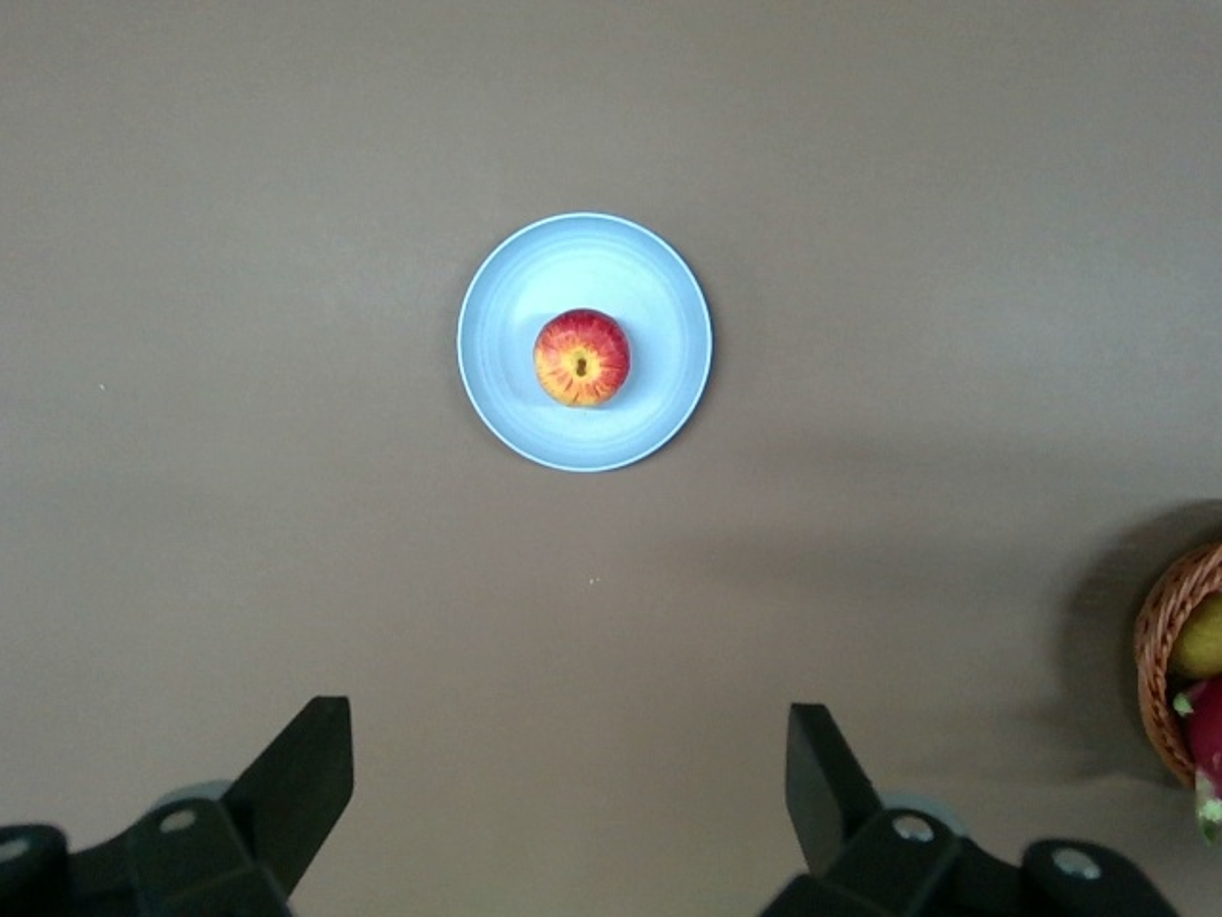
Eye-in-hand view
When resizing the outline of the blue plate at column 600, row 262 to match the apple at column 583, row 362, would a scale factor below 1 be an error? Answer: no
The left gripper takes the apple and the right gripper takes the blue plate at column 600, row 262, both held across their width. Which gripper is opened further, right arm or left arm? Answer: right arm
